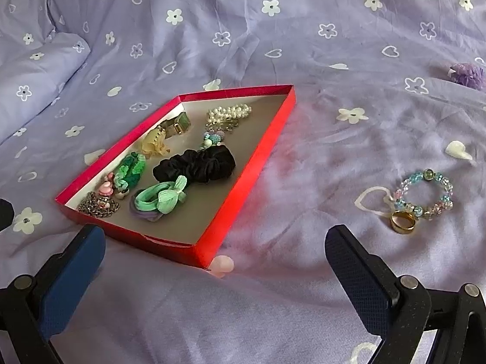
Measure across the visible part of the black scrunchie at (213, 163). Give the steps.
Real size ≈ 8.7 cm
Edge pixels: (152, 173), (234, 160)
Apparent size = √((234 − 152)² + (173 − 160)²) = 83 px
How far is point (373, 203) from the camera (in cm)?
19.0
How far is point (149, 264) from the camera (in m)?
0.160
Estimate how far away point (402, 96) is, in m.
0.301
